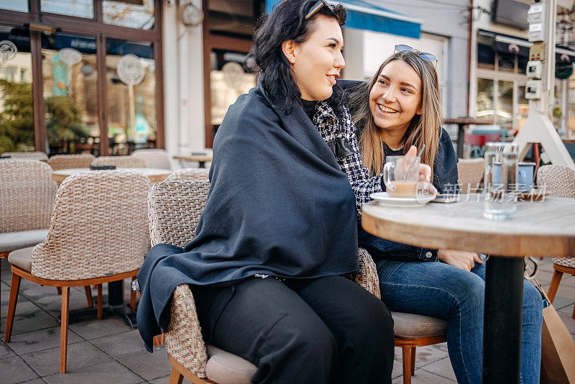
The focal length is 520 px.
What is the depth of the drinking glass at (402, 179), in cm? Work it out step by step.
Edge pixels: (402, 155), (402, 197)
Actual size ≈ 12.1 cm
Size in pixels = 197 - 155 = 42 px
Depth = focal length · actual size / size in pixels = 520 · 12.1 / 42 = 149.8 cm
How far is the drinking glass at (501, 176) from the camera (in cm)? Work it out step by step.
Edge pixels: (502, 142), (500, 219)
Actual size ≈ 20.6 cm
Size in pixels = √((502 - 500)² + (219 - 142)²) = 77 px
Depth = focal length · actual size / size in pixels = 520 · 20.6 / 77 = 139.1 cm
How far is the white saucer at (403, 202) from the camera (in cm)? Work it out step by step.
Edge pixels: (370, 196), (433, 200)
Actual size ≈ 18.0 cm
Size in pixels = √((433 - 370)² + (200 - 196)²) = 63 px
Depth = focal length · actual size / size in pixels = 520 · 18.0 / 63 = 148.6 cm
